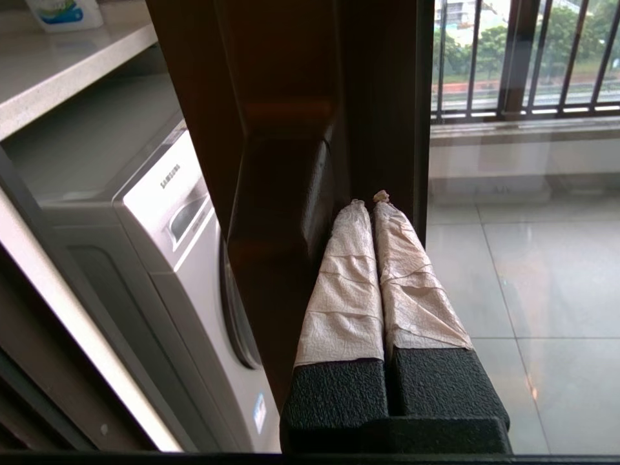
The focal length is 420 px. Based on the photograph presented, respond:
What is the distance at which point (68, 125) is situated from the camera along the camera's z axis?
2.448 feet

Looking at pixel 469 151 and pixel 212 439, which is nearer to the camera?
pixel 212 439

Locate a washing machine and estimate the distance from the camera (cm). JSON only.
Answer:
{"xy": [177, 214], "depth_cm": 63.7}

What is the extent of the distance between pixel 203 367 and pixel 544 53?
6.128 feet

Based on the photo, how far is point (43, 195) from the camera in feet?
1.864

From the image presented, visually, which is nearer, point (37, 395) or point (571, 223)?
point (37, 395)

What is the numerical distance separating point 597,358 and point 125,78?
153.6 centimetres

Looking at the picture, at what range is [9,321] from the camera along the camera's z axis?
320 millimetres

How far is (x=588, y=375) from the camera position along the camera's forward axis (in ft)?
4.036

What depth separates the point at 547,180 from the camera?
200.1 centimetres

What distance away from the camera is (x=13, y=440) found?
341mm

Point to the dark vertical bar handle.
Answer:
[281, 245]

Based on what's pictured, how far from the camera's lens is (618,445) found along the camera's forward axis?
1047 millimetres

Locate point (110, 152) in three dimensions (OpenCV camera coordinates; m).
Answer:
(-0.295, -0.119, 0.638)

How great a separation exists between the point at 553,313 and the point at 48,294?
1.539m

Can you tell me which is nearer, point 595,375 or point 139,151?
point 139,151

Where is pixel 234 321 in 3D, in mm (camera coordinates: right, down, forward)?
(-140, 167, 796)

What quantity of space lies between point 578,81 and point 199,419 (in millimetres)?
2013

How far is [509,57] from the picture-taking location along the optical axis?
178.1cm
